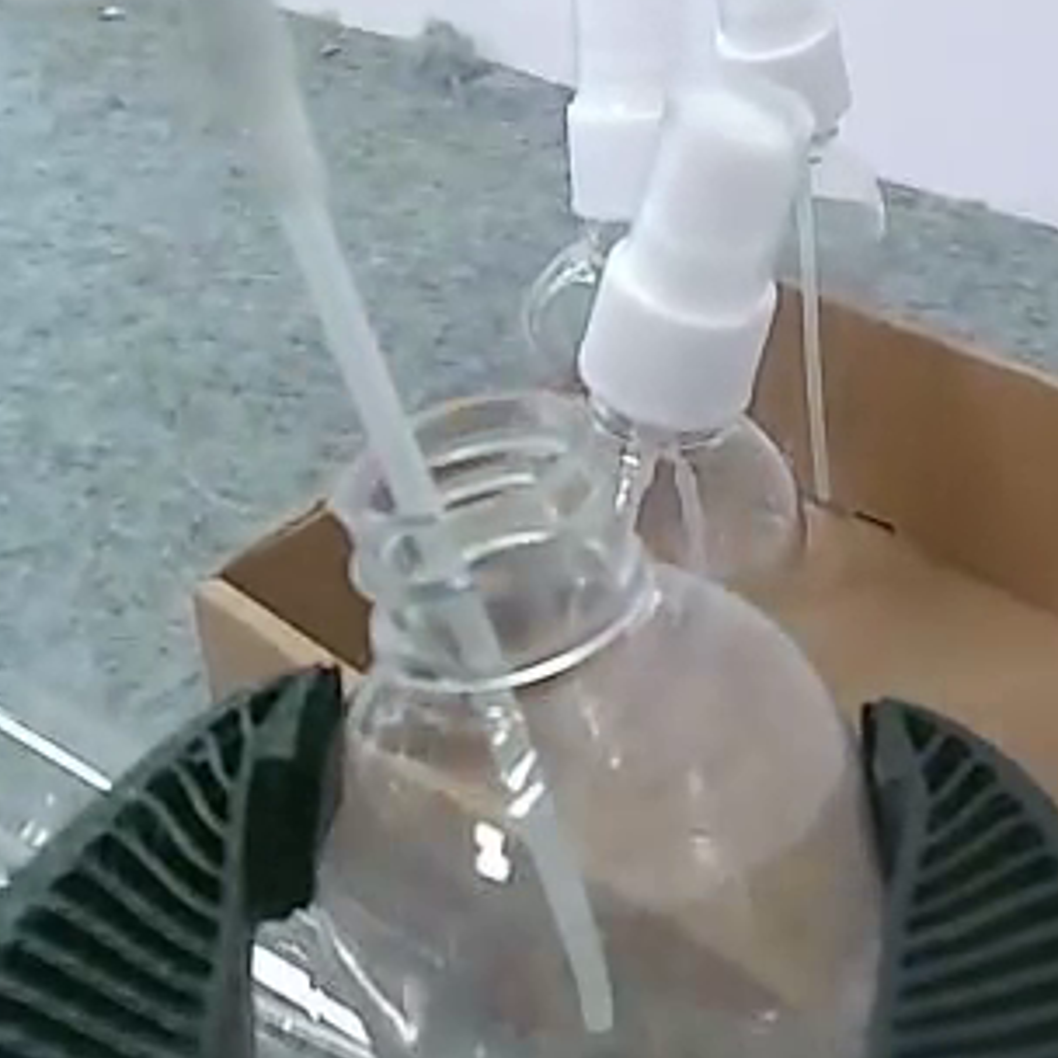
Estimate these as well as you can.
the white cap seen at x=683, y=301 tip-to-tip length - 4.5 centimetres
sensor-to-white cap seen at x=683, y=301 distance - 19.5 centimetres
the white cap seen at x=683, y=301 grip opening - 1.8 centimetres
